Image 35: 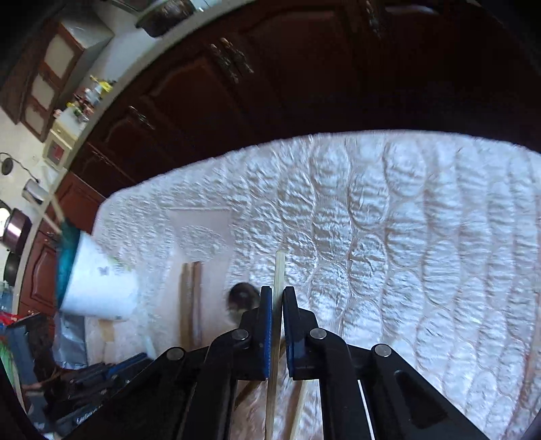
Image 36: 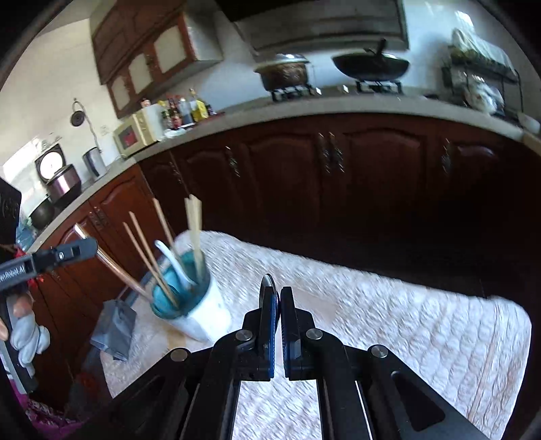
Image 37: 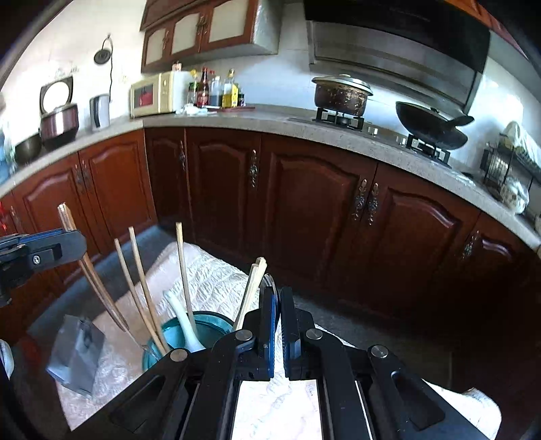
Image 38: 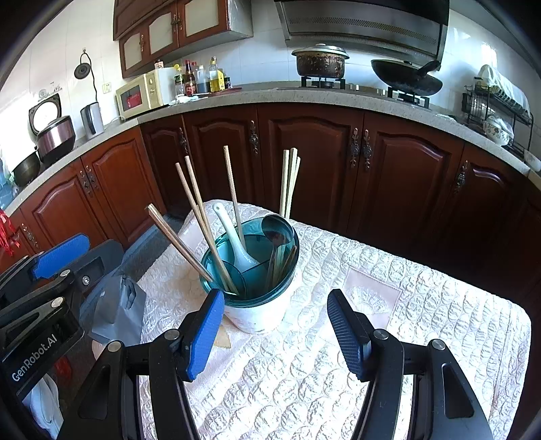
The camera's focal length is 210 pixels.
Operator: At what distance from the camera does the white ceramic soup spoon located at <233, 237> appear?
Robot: about 10.9 inches
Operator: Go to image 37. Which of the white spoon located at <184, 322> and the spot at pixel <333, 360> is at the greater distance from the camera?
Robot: the white spoon located at <184, 322>
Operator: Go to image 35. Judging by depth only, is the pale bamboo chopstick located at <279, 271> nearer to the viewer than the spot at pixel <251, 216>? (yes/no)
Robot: yes
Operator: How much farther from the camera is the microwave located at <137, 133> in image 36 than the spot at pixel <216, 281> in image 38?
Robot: 34.9 inches
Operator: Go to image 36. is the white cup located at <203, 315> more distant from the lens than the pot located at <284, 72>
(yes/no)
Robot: no
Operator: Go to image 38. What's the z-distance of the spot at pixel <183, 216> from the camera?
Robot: about 52.6 inches
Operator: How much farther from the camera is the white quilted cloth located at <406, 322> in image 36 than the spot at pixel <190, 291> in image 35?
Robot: 1.6 inches
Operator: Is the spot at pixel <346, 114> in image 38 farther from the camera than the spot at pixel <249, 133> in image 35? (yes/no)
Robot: no
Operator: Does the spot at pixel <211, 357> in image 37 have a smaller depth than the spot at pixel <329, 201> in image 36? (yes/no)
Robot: yes
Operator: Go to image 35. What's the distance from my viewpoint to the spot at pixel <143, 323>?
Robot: about 8.6 inches
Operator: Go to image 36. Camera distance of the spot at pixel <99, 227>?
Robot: about 36.8 inches
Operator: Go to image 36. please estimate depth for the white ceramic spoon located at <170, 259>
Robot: about 12.9 inches
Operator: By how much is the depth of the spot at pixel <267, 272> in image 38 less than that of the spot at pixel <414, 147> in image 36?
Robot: 9.4 inches
